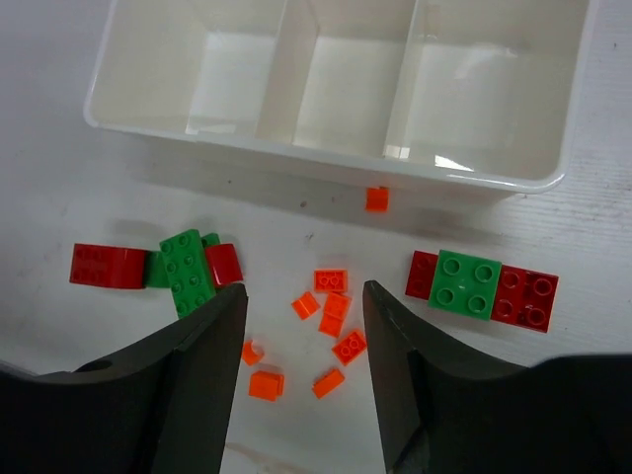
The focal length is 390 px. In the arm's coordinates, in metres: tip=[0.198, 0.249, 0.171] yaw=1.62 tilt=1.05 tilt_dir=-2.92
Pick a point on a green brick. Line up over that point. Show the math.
Green brick: at (466, 280)
Where the gripper would land: (371, 294)
Error right in the image ≈ 0.062 m
Error up in the image ≈ 0.005 m
Image right, in the arm's axes = (cos(yaw), sin(yaw)) = (cos(1.62), sin(1.62)) = (-0.049, 0.999)
Image up, in the arm's axes = (-sin(yaw), cos(yaw)) = (-0.999, -0.049)
Move = error right × image right + error up × image up = 0.062 × (-0.049, 0.999) + 0.005 × (-0.999, -0.049) = (-0.008, 0.062) m
New position = tip + move = (0.198, 0.249) + (-0.008, 0.062) = (0.190, 0.311) m
Distance to move = √((-0.008)² + 0.062²) = 0.063 m
Lined up before the move (within 0.02 m)? 0.063 ≥ 0.02, so no
